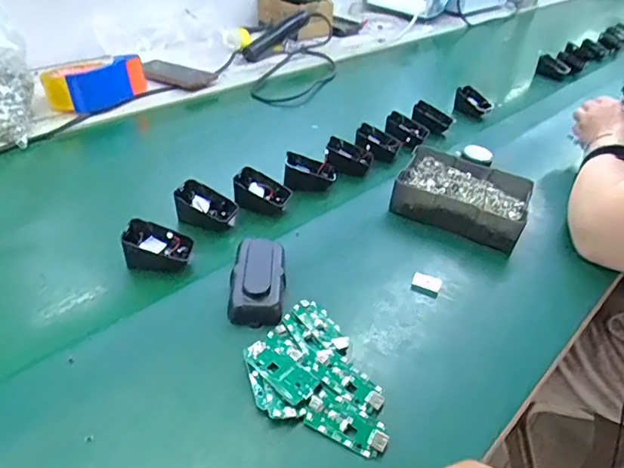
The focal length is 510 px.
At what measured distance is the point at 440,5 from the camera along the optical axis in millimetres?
1564

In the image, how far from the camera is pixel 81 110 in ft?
2.669

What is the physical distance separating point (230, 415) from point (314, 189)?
14.05 inches

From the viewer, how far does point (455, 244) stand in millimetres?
617

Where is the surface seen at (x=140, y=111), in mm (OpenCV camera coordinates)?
(-296, -213, 888)

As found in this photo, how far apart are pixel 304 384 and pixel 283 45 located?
3.108 feet

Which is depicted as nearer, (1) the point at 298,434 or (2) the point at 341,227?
(1) the point at 298,434

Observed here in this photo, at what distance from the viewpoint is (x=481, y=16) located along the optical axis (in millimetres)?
2026

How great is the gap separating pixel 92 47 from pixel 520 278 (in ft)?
2.987

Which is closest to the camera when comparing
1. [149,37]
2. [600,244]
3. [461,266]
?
[461,266]

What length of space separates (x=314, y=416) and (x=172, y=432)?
10.7 cm

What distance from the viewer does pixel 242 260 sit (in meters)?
0.510

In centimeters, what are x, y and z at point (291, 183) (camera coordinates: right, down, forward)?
(-2.7, -6.6, 67.6)

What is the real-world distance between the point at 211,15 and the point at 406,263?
0.857 m

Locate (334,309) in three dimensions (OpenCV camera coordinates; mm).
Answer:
(22, 74, 501)

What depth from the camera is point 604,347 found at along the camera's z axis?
0.727 meters

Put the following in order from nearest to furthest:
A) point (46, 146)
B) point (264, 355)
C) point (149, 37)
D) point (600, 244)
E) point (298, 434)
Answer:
point (298, 434)
point (264, 355)
point (600, 244)
point (46, 146)
point (149, 37)

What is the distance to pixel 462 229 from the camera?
0.623 metres

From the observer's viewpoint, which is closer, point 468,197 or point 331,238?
point 331,238

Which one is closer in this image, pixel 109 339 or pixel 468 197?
pixel 109 339

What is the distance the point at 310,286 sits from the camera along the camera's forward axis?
1.694 ft

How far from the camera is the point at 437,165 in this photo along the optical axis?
705 millimetres

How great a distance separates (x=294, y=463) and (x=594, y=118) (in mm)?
708
